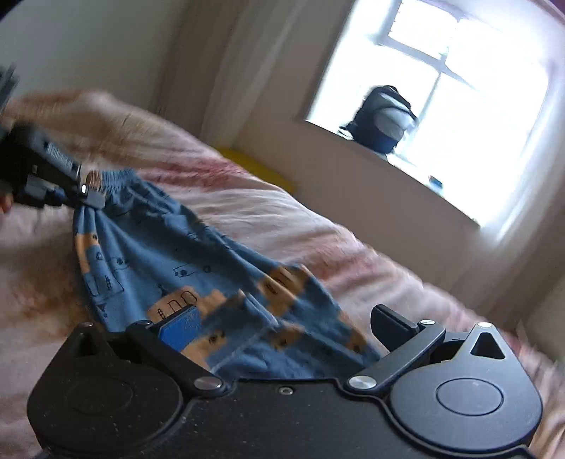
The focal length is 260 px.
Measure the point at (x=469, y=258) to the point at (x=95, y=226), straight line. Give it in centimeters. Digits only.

167.6

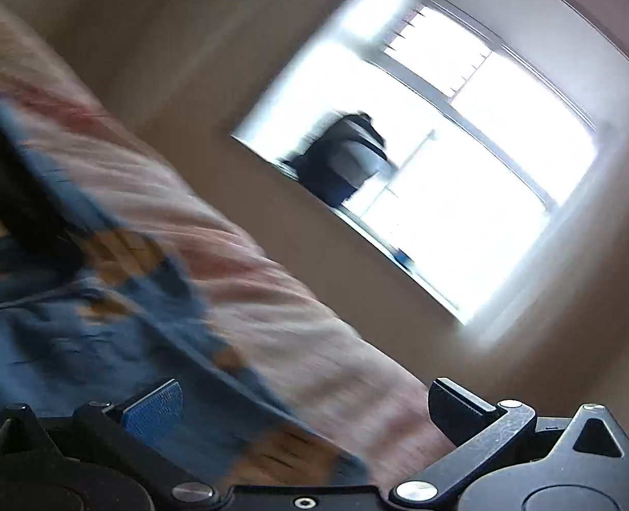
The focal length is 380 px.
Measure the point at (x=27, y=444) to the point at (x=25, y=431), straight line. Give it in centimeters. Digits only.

0.3

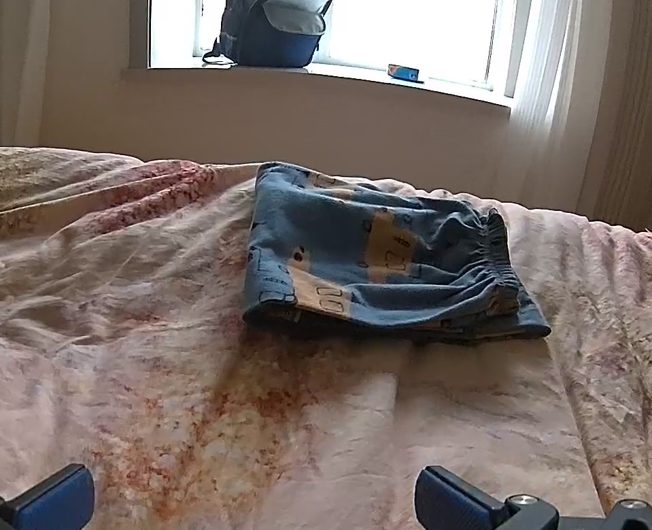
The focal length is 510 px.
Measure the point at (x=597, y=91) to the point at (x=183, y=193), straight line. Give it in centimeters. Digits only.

146.7

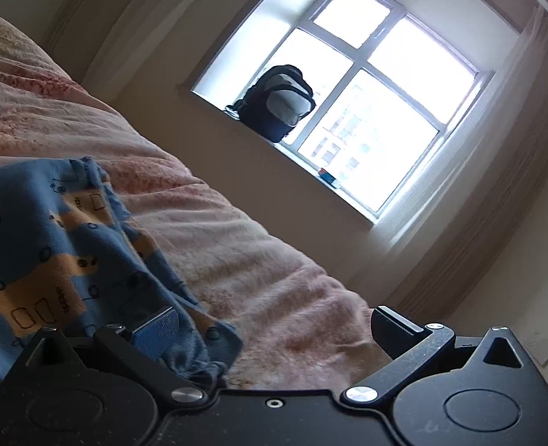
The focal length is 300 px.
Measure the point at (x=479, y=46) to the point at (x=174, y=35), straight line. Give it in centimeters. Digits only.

213.5

